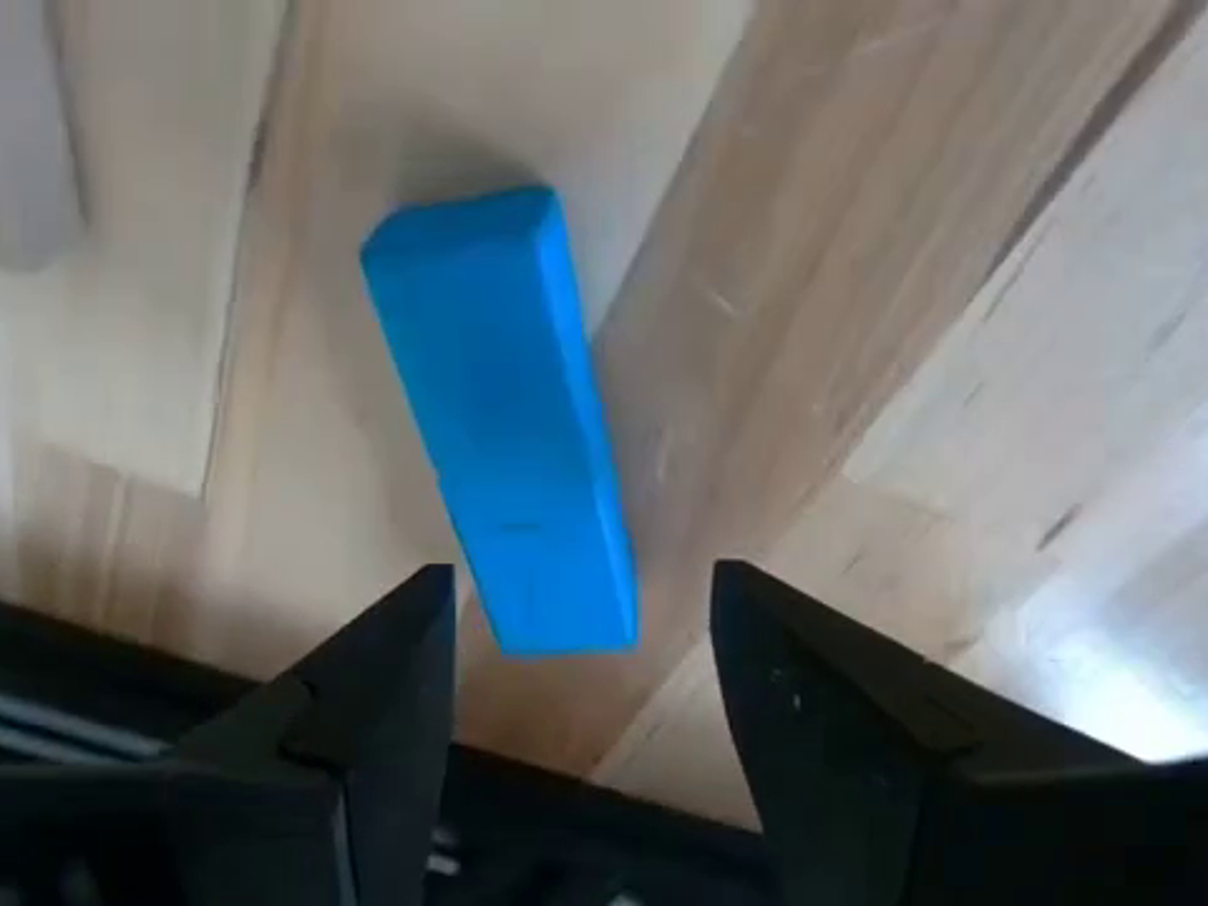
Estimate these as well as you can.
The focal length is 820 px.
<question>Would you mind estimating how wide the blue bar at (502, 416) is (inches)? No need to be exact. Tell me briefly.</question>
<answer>Probably around 1in.</answer>
